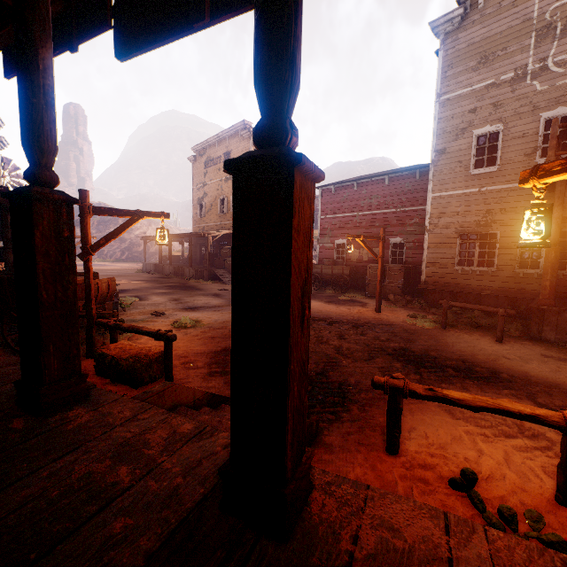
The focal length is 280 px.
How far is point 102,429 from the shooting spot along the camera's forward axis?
1.96 metres

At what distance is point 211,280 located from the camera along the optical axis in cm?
2142

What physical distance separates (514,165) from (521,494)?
11831mm

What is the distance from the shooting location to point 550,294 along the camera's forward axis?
7.92 meters

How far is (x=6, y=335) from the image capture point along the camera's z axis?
5.83 meters

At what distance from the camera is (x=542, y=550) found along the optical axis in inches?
48.0

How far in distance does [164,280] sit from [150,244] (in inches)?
1652

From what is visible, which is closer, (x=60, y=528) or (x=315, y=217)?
(x=60, y=528)

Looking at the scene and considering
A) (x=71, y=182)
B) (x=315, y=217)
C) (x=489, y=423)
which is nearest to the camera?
(x=489, y=423)

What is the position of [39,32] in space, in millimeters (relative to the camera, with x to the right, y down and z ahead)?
(-1729, -1779, 2008)

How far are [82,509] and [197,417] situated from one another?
1.39m

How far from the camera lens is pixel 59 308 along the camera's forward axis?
2.20m

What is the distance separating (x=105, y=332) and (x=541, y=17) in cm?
1708

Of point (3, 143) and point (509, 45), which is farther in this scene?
point (3, 143)

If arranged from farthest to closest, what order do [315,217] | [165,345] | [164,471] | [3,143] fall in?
[315,217]
[3,143]
[165,345]
[164,471]

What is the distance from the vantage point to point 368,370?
18.5 ft

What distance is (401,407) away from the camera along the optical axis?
3168 mm

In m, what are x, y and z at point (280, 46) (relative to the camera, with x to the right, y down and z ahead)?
(-0.01, -0.97, 1.16)

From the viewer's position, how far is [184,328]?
833 centimetres

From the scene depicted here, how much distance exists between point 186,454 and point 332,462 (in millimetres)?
1977

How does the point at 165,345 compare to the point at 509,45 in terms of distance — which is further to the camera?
the point at 509,45

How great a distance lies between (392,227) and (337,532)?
57.0 ft

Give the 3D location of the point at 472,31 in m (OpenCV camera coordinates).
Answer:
(7.46, -9.94, 11.18)
